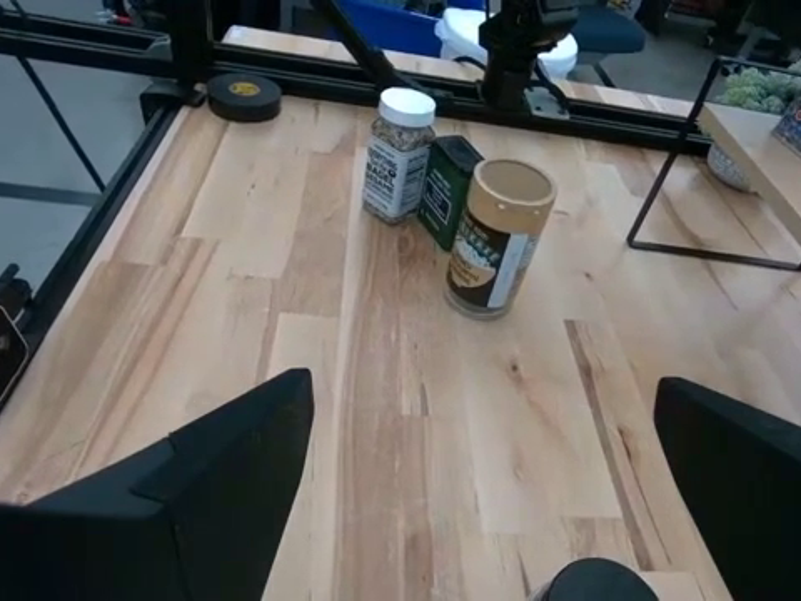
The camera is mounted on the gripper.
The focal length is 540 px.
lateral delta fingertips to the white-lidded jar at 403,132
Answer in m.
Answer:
0.04m to the left
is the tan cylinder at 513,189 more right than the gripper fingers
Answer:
Yes
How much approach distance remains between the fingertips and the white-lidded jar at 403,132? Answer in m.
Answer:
0.35m
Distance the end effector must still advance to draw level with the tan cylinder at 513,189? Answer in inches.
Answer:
11in
